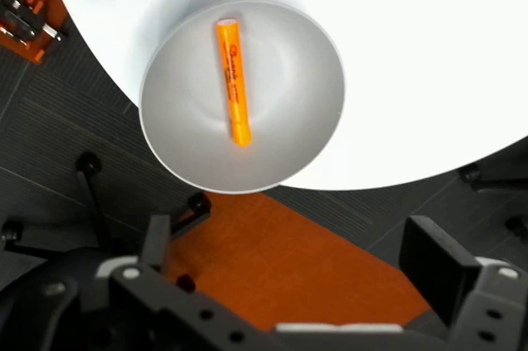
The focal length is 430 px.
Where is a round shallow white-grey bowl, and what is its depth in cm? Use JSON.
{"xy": [290, 55], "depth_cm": 39.0}
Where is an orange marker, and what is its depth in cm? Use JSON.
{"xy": [227, 28], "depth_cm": 35.9}
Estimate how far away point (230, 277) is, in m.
1.71
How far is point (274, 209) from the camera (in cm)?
149.7
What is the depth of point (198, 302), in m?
0.10
